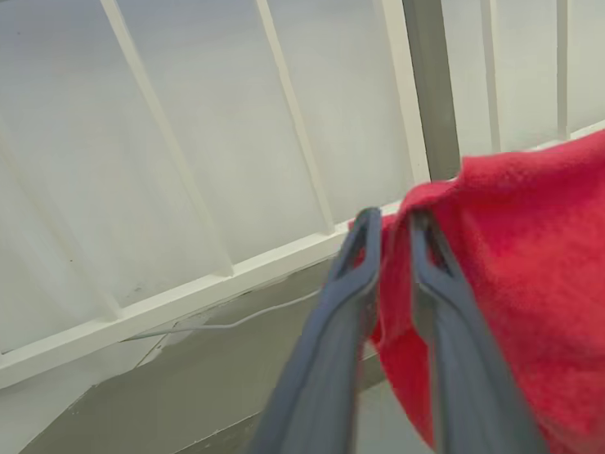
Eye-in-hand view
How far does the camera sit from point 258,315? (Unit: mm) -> 936 mm
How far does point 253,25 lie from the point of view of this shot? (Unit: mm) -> 789 mm
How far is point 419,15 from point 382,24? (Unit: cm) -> 25.8 cm
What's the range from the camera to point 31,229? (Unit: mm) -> 801 mm
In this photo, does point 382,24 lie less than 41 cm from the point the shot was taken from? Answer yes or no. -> No
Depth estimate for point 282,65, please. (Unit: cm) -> 61.7 cm
